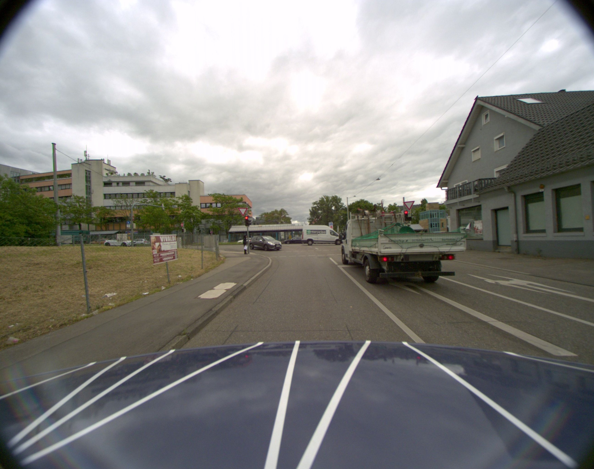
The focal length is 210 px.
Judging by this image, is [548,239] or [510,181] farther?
[510,181]

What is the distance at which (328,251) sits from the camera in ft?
64.8

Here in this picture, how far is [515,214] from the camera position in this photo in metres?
10.5

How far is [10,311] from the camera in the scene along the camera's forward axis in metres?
4.33

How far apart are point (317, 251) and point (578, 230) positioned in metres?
15.0

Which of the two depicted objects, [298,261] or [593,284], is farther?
[298,261]

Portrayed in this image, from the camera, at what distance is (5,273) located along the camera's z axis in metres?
6.17

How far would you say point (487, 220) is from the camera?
12259 millimetres

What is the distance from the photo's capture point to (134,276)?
7.39 meters

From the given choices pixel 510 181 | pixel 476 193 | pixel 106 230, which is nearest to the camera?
pixel 510 181

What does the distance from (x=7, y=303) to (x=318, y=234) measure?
24.9 metres

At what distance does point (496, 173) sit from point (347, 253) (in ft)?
52.2

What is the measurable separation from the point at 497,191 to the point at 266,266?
42.1 ft

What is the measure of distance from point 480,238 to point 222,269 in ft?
51.5

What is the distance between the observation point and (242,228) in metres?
49.3

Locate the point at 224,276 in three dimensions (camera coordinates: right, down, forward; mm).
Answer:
(-2858, 1562, 8136)

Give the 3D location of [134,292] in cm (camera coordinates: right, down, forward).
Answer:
(-473, 160, 601)

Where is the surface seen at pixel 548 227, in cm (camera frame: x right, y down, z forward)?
(1097, -40, 915)

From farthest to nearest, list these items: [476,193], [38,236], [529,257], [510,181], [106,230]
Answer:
[106,230], [38,236], [476,193], [510,181], [529,257]

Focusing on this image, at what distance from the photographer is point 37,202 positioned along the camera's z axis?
67.2 feet

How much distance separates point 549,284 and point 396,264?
5260mm

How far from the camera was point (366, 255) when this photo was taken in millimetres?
6216
